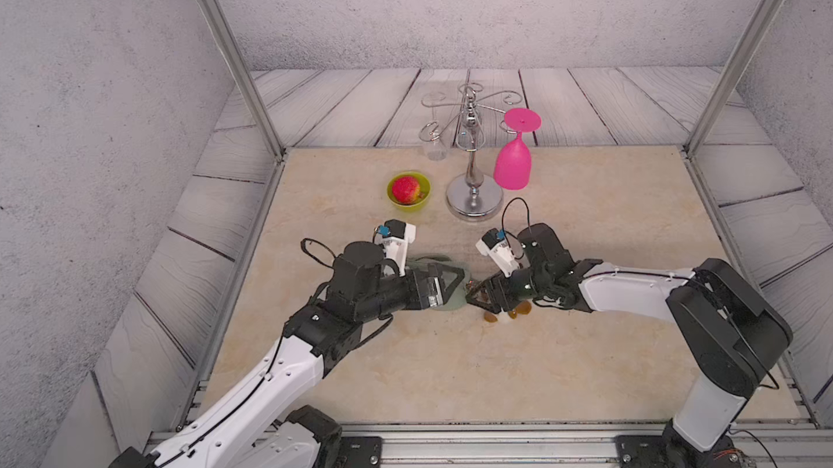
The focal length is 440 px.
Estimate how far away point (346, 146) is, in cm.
126.4
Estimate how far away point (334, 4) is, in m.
0.96
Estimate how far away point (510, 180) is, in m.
0.97
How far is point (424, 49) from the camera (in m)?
1.04
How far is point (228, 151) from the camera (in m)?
1.03
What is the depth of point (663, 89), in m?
1.13
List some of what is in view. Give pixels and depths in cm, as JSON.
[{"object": "silver glass holder stand", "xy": [474, 197], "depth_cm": 111.3}, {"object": "clear hanging glass", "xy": [435, 145], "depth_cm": 106.3}, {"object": "pink wine glass", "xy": [513, 165], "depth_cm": 95.1}, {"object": "red apple", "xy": [405, 189], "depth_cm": 106.8}, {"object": "aluminium mounting rail", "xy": [520, 467], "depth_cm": 74.8}, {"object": "green bowl", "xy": [424, 186], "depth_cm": 109.9}]
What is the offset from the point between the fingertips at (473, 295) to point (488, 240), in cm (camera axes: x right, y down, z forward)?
2.7, -11.6, -4.8
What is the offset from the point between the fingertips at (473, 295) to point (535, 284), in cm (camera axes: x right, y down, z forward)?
10.8, -4.5, -10.0
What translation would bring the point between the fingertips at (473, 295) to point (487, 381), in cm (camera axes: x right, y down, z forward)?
2.4, 15.2, -4.7
